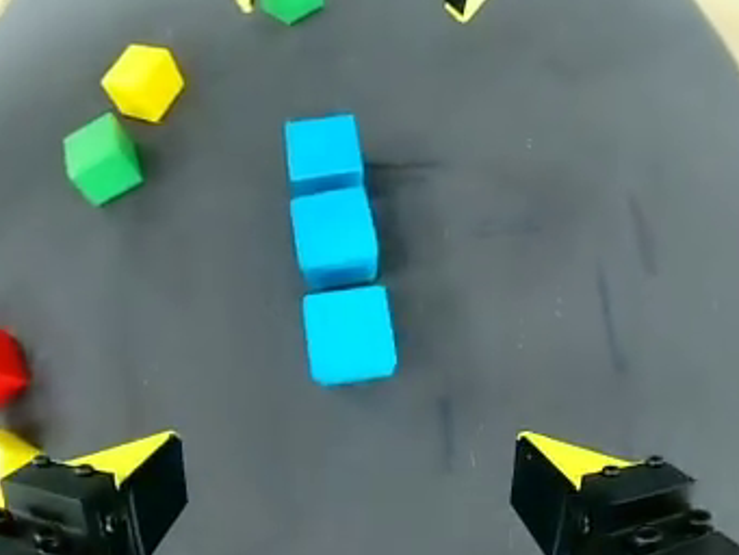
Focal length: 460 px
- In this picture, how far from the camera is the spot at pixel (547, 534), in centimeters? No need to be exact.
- 8 cm.
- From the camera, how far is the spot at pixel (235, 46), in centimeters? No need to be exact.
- That's 25 cm.
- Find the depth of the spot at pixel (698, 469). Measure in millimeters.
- Close to 163 mm.
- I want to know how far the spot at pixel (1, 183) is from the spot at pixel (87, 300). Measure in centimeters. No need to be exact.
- Just about 13 cm.
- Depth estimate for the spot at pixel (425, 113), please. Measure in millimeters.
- Maybe 228 mm.
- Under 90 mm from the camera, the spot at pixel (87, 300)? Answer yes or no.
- No
